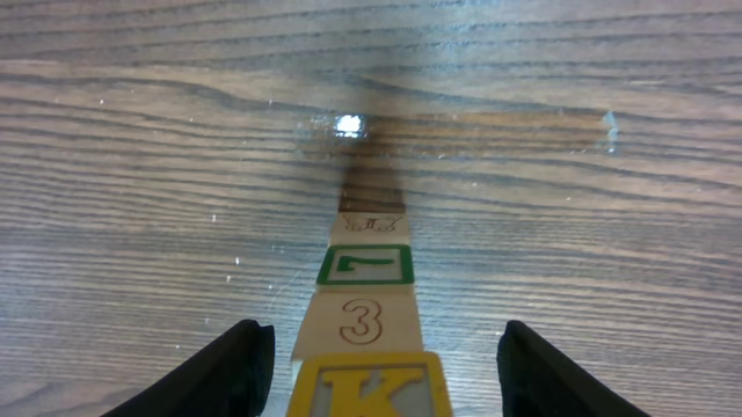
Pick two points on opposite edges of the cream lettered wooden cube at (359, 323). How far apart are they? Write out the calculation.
Physical size ~ 3.1 cm
Edge pixels: (297, 338), (416, 311)
Apparent size = sqrt((416 - 297)**2 + (338 - 311)**2) = 122 px
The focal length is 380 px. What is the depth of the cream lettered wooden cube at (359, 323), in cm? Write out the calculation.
Depth = focal length * physical size / apparent size = 380 * 3.1 / 122 = 9.7 cm
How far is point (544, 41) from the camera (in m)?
0.14
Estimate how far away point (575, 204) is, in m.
0.16
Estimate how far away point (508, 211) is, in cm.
16.4
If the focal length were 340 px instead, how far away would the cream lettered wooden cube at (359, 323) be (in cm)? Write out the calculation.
Depth = focal length * physical size / apparent size = 340 * 3.1 / 122 = 8.6 cm
